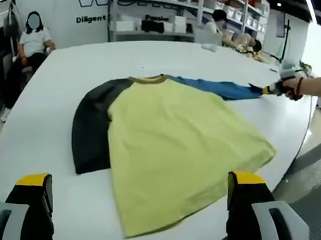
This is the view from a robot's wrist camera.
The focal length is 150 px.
Q: Based on this photo, what's the distance between the white table seen at (53, 158) and the black sleeve seen at (89, 122)?
A) 0.17 m
B) 0.10 m
C) 0.06 m
D) 0.04 m
A: B) 0.10 m
Q: Based on this photo, what's the distance between the blue sleeve seen at (217, 87) and the surface at (99, 128)?
A) 0.77 m
B) 0.41 m
A: B) 0.41 m
Q: Based on this photo, what's the distance between the surface at (137, 60) and the surface at (251, 142)?
A) 0.94 m
B) 0.22 m
C) 0.36 m
D) 0.58 m
A: D) 0.58 m
Q: Based on this photo, what's the distance between the surface at (41, 37) and the surface at (124, 195)?
A) 1.09 m
B) 4.39 m
C) 2.19 m
A: C) 2.19 m
Q: Based on this photo, what's the distance between the surface at (47, 68) and the surface at (129, 156)?
A) 0.32 m
B) 1.22 m
C) 0.62 m
D) 0.16 m
A: C) 0.62 m
